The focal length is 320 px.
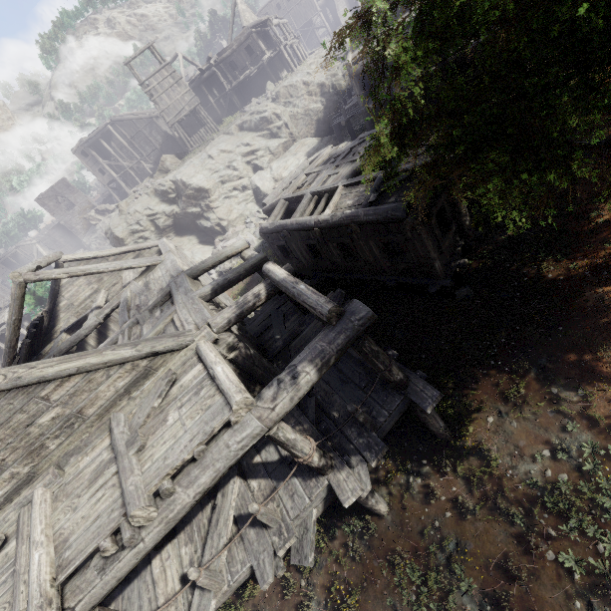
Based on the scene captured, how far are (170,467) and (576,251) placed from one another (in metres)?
12.0

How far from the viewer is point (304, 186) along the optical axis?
16438mm

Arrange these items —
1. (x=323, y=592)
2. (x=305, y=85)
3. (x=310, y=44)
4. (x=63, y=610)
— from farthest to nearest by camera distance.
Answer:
(x=310, y=44), (x=305, y=85), (x=323, y=592), (x=63, y=610)

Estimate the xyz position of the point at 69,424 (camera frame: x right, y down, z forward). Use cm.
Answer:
(-477, 240, 654)

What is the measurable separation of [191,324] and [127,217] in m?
24.4

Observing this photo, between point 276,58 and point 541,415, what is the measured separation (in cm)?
4370

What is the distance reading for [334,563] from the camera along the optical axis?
7.90 m

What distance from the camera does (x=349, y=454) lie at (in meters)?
6.91

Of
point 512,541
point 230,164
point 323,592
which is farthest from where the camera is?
point 230,164

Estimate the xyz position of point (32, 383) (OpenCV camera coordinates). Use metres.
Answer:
(-5.03, 1.43, 5.96)

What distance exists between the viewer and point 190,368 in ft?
22.6

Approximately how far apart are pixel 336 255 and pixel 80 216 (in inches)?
2397

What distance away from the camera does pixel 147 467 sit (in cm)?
576

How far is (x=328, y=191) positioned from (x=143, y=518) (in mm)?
12989

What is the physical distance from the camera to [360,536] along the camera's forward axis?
7949 mm

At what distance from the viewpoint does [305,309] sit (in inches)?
424

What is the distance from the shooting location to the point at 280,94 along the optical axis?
28.5 metres

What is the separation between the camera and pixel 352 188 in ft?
42.7

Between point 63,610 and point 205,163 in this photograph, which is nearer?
point 63,610

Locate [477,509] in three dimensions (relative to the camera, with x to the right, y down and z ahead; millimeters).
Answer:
(3766, 4461, 6948)

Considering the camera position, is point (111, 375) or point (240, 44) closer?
point (111, 375)

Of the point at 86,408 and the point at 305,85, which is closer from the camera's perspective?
the point at 86,408

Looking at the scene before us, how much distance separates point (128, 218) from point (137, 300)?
18.3m
